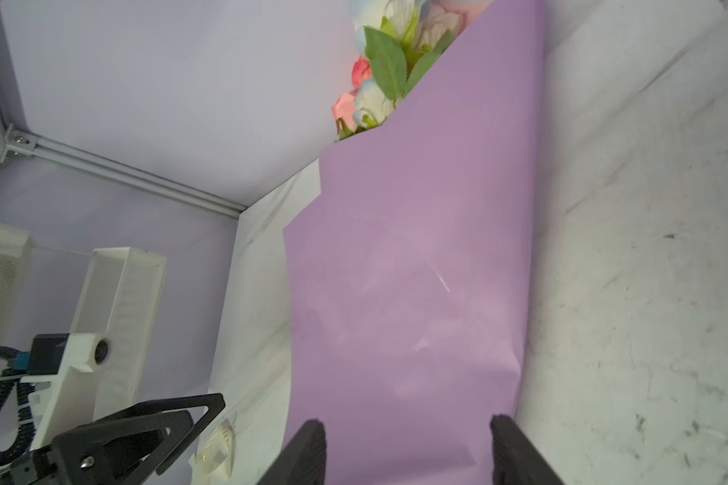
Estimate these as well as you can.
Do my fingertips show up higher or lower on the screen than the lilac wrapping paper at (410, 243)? Lower
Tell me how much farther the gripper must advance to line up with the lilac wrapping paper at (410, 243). Approx. 17.4cm
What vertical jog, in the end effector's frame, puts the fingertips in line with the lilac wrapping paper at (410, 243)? 2.1cm down
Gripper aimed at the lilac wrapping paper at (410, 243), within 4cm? Yes
